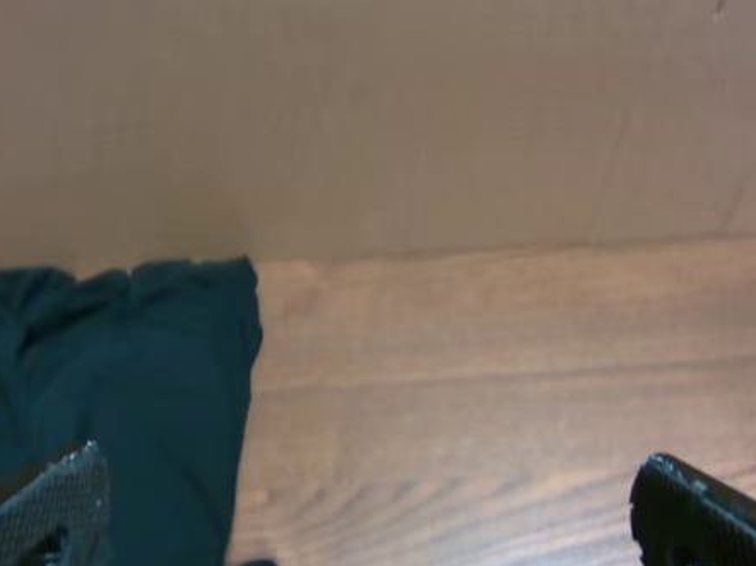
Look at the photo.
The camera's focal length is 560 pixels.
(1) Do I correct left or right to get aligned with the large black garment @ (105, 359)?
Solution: left
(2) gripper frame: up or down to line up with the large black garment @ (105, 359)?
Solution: down
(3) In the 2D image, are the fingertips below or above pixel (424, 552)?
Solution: above
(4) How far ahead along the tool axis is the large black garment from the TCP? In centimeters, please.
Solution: approx. 31cm
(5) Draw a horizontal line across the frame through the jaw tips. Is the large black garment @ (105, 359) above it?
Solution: yes
